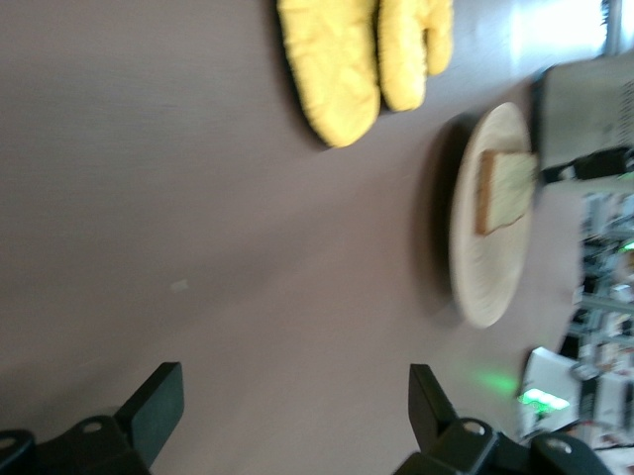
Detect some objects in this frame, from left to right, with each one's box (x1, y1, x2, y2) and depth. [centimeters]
- yellow oven mitt: [277, 0, 380, 147]; 27.3 cm
- yellow oven mitt: [378, 0, 453, 111]; 32.6 cm
- beige plate: [450, 103, 531, 328]; 57.5 cm
- bread slice: [476, 150, 538, 235]; 51.6 cm
- white device with green light: [519, 347, 634, 438]; 87.3 cm

